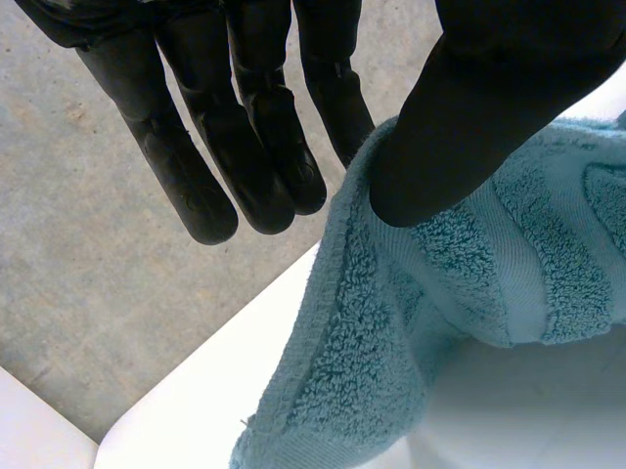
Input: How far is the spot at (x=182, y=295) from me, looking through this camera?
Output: roughly 65.6 centimeters
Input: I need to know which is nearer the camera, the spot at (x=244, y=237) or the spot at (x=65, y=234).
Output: the spot at (x=65, y=234)
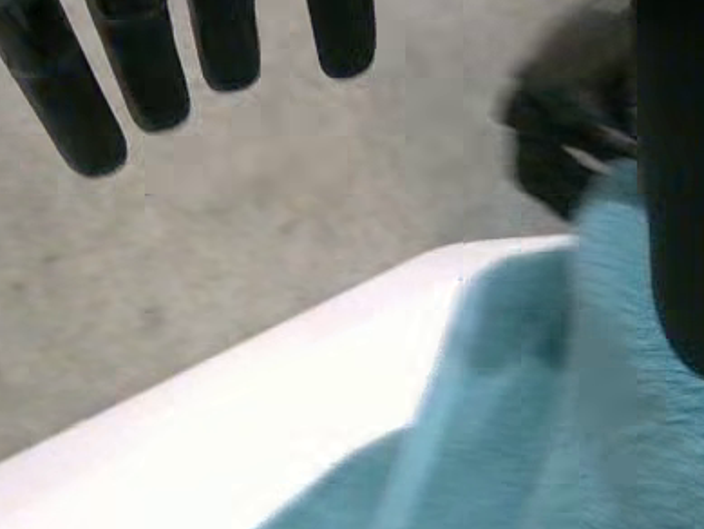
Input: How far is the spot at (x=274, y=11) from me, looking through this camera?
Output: roughly 88.7 centimeters
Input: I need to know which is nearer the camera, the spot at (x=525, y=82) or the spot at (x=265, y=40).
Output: the spot at (x=525, y=82)
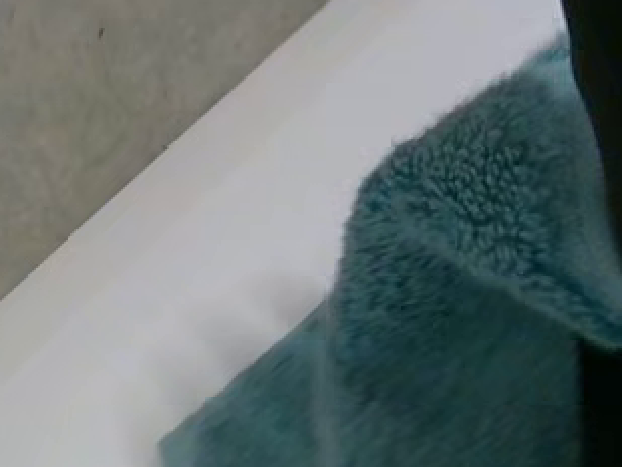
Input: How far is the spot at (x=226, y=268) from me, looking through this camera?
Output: roughly 40.8 centimeters
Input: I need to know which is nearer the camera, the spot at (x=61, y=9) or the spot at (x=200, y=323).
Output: the spot at (x=200, y=323)
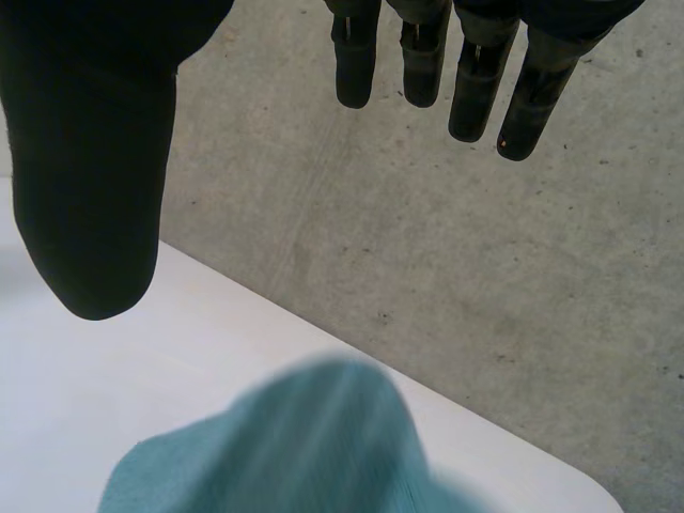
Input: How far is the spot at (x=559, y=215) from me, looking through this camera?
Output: roughly 63.8 centimeters
